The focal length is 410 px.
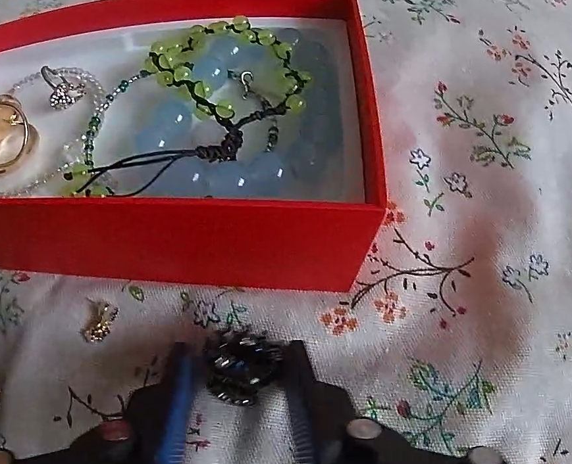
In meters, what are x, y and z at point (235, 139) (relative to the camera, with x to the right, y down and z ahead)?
(-0.014, -0.026, 0.112)

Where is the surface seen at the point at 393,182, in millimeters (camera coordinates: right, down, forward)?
(42, -19, 154)

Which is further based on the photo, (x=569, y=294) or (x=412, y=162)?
(x=412, y=162)

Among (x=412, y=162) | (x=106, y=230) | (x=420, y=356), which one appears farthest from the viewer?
(x=412, y=162)

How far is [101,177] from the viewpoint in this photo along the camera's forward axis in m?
0.11

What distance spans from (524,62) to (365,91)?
13.3 cm

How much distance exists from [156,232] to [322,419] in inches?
2.41

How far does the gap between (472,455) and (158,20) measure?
0.17m

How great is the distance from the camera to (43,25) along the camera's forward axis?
0.13 m

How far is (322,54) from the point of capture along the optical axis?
12.8 centimetres

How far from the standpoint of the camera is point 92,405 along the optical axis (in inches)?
4.62

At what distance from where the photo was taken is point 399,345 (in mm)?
126

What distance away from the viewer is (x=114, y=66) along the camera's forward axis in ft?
0.45

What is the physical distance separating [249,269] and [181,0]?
102 millimetres

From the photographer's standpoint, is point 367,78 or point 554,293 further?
point 554,293

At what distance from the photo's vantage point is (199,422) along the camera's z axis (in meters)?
0.12

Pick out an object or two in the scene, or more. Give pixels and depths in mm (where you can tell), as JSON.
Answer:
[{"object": "dark beaded ornament", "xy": [238, 369], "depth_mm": 113}, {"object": "red box", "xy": [133, 241], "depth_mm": 106}, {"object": "green bead bracelet", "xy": [226, 65]}]

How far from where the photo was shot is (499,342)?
121 mm
